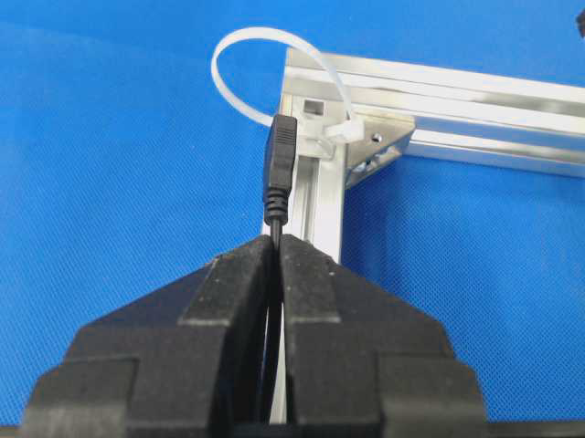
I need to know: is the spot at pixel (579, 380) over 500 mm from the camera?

No

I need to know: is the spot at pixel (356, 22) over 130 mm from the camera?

Yes

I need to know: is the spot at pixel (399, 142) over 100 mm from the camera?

Yes

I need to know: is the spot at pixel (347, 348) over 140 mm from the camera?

No

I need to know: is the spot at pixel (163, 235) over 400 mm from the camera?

No

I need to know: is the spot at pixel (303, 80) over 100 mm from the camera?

Yes

